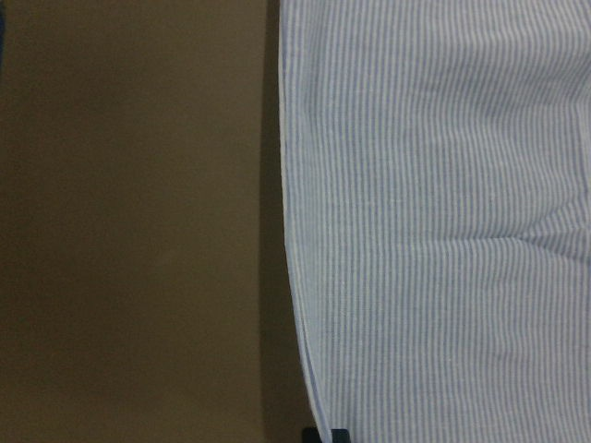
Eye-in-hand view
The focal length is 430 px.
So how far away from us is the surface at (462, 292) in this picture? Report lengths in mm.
175 mm
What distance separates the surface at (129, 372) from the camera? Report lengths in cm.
15.6 cm
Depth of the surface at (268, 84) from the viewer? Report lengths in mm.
168 mm
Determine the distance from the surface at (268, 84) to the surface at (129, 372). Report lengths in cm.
12.0 cm
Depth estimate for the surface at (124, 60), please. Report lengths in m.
0.160 m
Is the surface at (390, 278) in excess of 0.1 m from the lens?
yes
